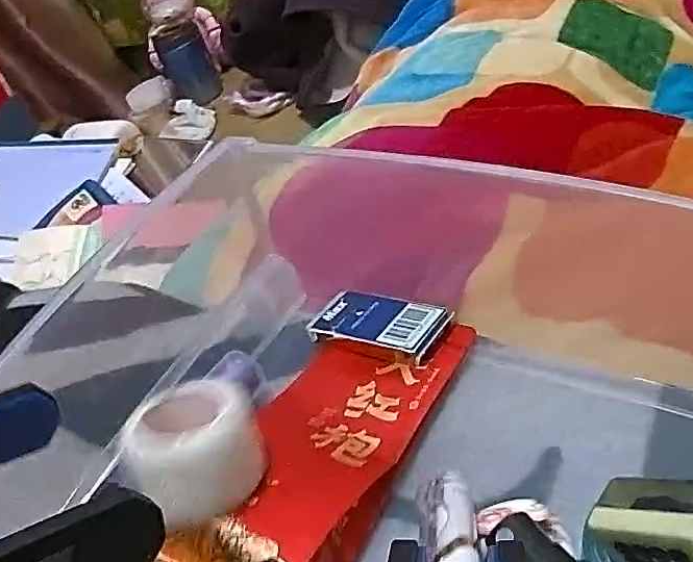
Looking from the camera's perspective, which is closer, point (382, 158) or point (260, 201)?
point (382, 158)

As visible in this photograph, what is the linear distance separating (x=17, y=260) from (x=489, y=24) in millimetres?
590

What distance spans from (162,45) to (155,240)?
0.951 metres

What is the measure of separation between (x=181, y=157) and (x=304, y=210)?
72.0 centimetres

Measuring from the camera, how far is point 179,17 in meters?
1.036

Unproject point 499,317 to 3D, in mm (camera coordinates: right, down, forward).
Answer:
(53, 12, 222)

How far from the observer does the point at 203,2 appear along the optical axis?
1.500 meters

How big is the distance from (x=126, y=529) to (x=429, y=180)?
0.451 feet

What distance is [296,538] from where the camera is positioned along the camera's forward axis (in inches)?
6.27

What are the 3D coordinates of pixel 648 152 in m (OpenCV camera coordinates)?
(0.185, -0.088, 0.369)

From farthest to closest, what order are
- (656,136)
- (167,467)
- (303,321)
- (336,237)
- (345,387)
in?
(656,136)
(303,321)
(336,237)
(345,387)
(167,467)

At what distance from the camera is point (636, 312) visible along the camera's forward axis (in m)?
0.187

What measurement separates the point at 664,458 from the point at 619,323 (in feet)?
0.150

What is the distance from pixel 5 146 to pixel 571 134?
0.821 meters

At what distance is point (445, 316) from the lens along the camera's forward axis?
0.762ft

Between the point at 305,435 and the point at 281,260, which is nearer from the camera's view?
the point at 305,435

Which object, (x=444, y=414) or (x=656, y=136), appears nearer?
(x=444, y=414)

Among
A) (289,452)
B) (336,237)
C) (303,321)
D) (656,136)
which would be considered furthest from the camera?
(656,136)

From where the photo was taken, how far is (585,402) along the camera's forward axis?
20.1cm

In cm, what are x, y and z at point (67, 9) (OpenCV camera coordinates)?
(-81.5, -80.5, 162.1)

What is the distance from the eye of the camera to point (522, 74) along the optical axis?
497 millimetres

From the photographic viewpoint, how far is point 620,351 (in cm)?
19.9

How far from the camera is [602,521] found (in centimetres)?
13.7
